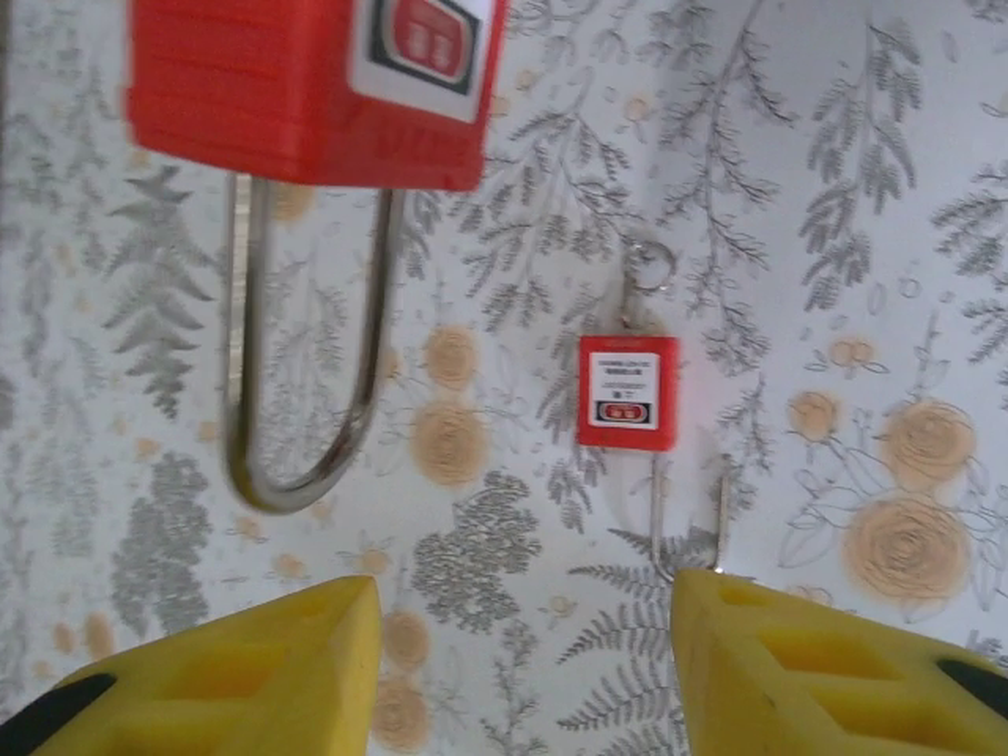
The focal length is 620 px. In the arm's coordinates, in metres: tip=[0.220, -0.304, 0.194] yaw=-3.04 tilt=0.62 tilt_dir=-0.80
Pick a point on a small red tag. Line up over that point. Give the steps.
Small red tag: at (627, 385)
Where the gripper would land: (691, 469)
Gap right in the picture: about -0.021 m
Gap up in the picture: about 0.035 m
Picture right, in the arm's axes = (cos(yaw), sin(yaw)) = (cos(-3.04), sin(-3.04)) = (-0.995, -0.101)
Picture up, in the arm's axes = (-sin(yaw), cos(yaw)) = (0.101, -0.995)
Move = gap right * picture right + gap up * picture up = -0.021 * (-0.995, -0.101) + 0.035 * (0.101, -0.995) = (0.024, -0.033) m
Goal = tip + move = (0.220, -0.304) + (0.024, -0.033) = (0.244, -0.337) m
Length of the move = sqrt(0.024^2 + (-0.033)^2) = 0.041 m
Already lined up (within 0.02 m)? 0.041 >= 0.02, so no
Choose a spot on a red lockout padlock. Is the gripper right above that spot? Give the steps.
Red lockout padlock: at (337, 93)
Where the gripper would land: (691, 469)
Gap right in the picture: about 0.005 m (measured parallel to the ground, though from here the point appears left of the landing spot)
Gap up in the picture: about 0.058 m
Picture right, in the arm's axes = (cos(yaw), sin(yaw)) = (cos(-3.04), sin(-3.04)) = (-0.995, -0.101)
Picture up, in the arm's axes = (-sin(yaw), cos(yaw)) = (0.101, -0.995)
Move = gap right * picture right + gap up * picture up = 0.005 * (-0.995, -0.101) + 0.058 * (0.101, -0.995) = (0.001, -0.058) m
Goal = tip + move = (0.220, -0.304) + (0.001, -0.058) = (0.221, -0.362) m
Length of the move = sqrt(0.001^2 + (-0.058)^2) = 0.058 m
Lined up (within 0.02 m)? 0.058 >= 0.02, so no
